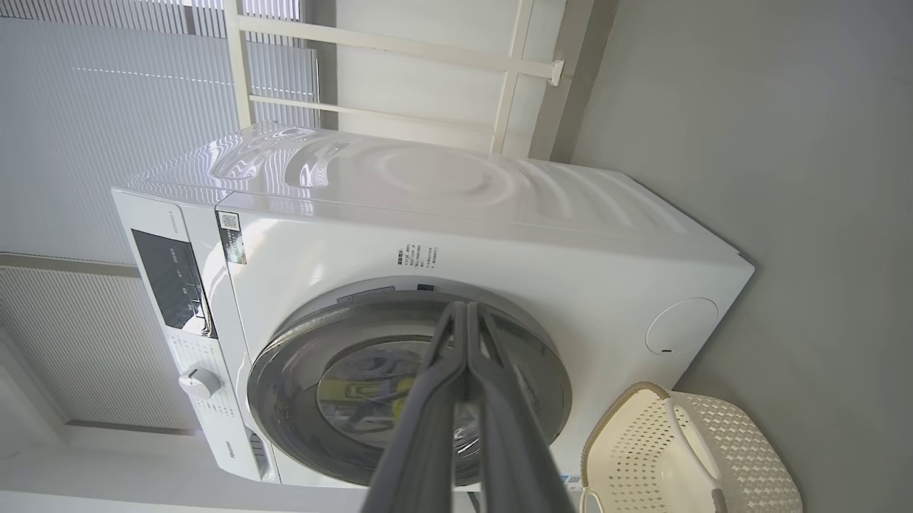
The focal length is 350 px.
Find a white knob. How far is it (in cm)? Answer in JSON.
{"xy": [200, 382], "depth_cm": 48.4}
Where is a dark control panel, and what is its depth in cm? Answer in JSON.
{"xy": [170, 282], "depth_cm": 41.0}
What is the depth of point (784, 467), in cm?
36.6
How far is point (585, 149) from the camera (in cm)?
94.4
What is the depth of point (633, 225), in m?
0.475
